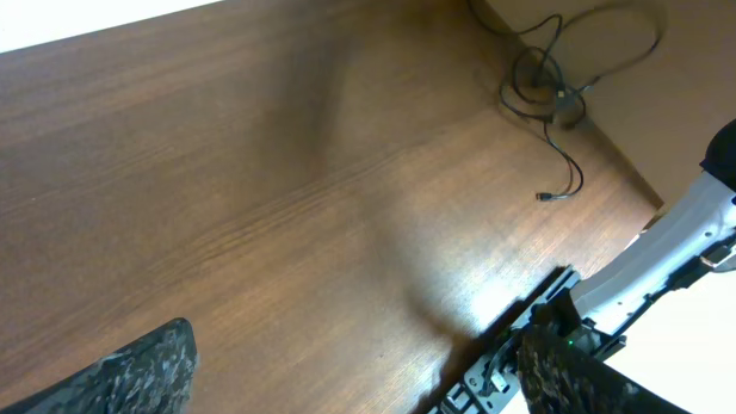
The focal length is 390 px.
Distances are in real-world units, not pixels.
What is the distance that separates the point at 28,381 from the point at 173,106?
391 mm

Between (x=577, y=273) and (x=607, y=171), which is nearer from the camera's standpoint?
(x=577, y=273)

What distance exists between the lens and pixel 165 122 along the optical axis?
574mm

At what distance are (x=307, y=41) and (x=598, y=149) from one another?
0.662 metres

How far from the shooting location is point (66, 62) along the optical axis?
564 millimetres

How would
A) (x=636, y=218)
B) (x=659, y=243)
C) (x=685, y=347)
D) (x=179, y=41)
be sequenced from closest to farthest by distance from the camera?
(x=659, y=243) → (x=179, y=41) → (x=685, y=347) → (x=636, y=218)

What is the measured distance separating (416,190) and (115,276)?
0.454 meters

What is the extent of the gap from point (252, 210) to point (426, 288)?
286 mm

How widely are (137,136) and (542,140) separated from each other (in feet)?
2.434

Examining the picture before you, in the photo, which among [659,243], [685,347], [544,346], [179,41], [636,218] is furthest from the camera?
[636,218]

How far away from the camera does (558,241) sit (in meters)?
0.716

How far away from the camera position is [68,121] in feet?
1.747

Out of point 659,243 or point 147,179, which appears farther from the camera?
point 147,179

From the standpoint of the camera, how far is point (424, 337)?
566 mm

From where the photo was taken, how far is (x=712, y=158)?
37.1 cm

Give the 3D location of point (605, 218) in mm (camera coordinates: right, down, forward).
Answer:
(477, 24, 776)

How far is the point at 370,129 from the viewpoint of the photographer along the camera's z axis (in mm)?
685

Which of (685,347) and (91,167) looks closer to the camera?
(91,167)

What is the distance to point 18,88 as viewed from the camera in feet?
1.738

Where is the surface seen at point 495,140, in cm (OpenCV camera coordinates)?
(25.2, -13.2, 76.7)

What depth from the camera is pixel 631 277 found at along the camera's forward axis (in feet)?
1.395

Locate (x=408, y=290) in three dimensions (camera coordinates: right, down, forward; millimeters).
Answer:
(61, 126, 587)

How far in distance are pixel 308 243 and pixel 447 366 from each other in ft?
0.884
